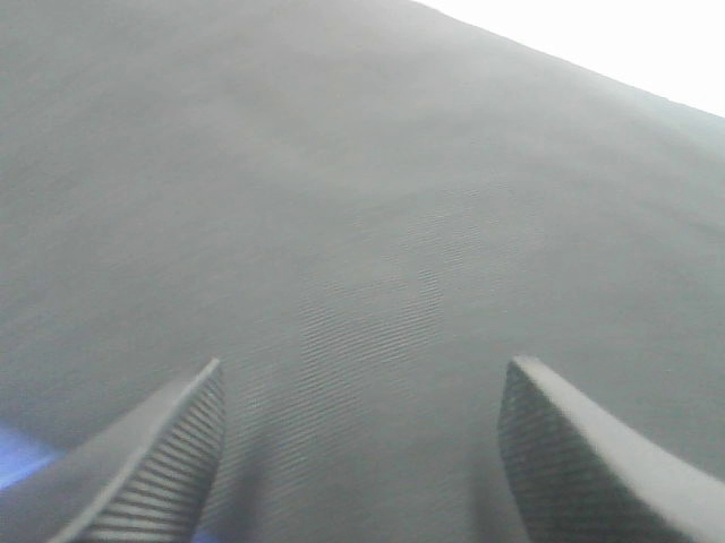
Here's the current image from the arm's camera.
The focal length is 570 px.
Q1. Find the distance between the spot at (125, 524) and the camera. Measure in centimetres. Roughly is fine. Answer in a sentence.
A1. The spot at (125, 524) is at a depth of 7 centimetres.

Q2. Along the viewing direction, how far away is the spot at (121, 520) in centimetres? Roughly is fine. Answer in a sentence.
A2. The camera depth at the spot at (121, 520) is 7 centimetres.

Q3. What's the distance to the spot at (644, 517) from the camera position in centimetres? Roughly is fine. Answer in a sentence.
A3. Along the camera's viewing axis, the spot at (644, 517) is 7 centimetres out.

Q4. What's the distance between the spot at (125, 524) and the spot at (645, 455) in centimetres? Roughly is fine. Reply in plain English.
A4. Straight-line distance, the spot at (125, 524) to the spot at (645, 455): 7 centimetres.

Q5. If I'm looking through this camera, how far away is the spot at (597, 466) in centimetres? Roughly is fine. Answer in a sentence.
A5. Along the camera's viewing axis, the spot at (597, 466) is 8 centimetres out.

